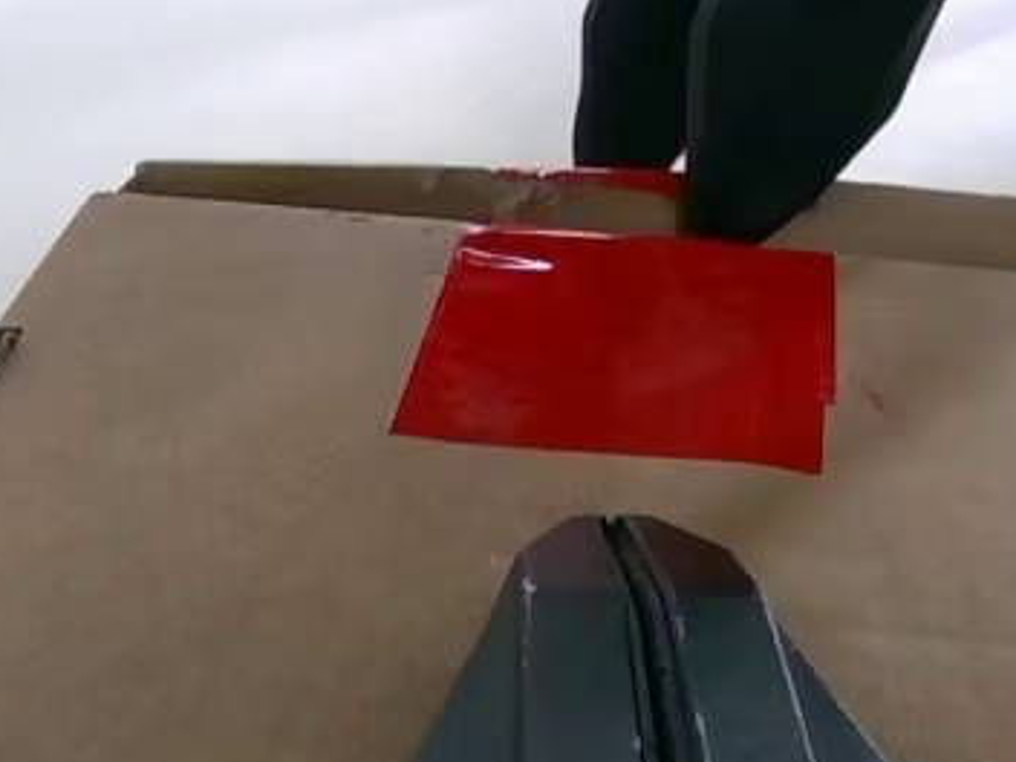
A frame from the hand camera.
**Question:** Laying a cloth over one half of the frame, left or right, which half leaves the box near (64,749) covered? Answer in JSON.
**Answer:** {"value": "left"}

**Question:** If the image is split into two equal columns numbered 0 and 1 from the right, which holds the box near (64,749), column 0 or column 1? Answer in JSON.
**Answer:** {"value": "column 1"}

